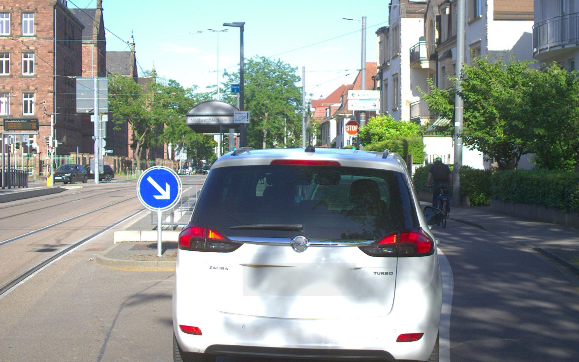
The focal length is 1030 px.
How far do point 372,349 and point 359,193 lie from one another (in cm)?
96

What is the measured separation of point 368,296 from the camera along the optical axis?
639 cm

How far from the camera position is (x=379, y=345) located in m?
6.27

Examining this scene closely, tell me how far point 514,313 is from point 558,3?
99.2 ft

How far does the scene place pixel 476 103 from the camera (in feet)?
114

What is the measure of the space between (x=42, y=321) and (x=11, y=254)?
7.50 meters

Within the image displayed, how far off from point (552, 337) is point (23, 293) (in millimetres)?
6097

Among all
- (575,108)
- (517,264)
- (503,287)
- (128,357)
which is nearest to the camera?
(128,357)

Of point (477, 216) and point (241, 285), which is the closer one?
point (241, 285)

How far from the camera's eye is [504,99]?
98.5 feet

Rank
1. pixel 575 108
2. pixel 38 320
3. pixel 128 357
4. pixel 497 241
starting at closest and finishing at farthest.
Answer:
pixel 128 357
pixel 38 320
pixel 497 241
pixel 575 108

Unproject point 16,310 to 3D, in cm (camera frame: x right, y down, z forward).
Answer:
(-279, 136, 1061)

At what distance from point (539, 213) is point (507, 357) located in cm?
1919

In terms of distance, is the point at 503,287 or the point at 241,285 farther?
the point at 503,287

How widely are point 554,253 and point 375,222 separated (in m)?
12.2

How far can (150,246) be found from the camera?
16912 mm

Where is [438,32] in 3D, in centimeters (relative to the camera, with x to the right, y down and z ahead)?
(967, -921, 6595)

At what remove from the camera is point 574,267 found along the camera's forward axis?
1589 centimetres

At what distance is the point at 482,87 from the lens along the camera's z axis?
34422mm

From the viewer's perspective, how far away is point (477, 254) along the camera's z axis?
17.9 m

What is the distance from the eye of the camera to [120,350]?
8.37 meters

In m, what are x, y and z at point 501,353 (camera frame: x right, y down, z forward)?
(1.82, 1.49, 8.79)

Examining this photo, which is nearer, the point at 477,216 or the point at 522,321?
the point at 522,321
